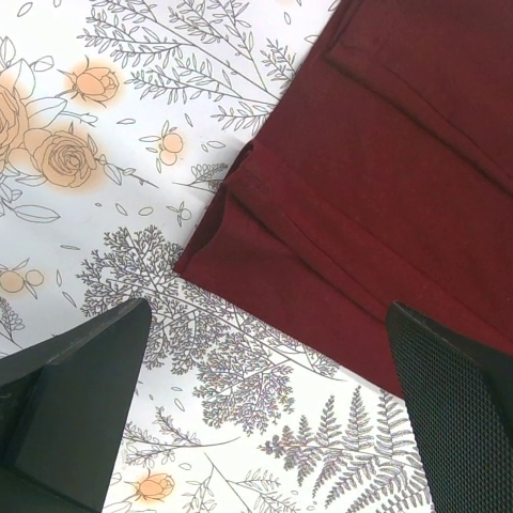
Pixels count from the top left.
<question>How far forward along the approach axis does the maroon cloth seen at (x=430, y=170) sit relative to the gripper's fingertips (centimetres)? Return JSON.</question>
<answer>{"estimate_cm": 11}</answer>
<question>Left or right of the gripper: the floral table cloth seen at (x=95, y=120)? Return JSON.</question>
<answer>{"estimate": "left"}</answer>
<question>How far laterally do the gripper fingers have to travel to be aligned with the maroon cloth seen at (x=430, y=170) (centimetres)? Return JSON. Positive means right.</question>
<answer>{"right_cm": 9}</answer>
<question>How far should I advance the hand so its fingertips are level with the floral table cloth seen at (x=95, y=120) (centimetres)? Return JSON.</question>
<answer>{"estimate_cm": 10}</answer>
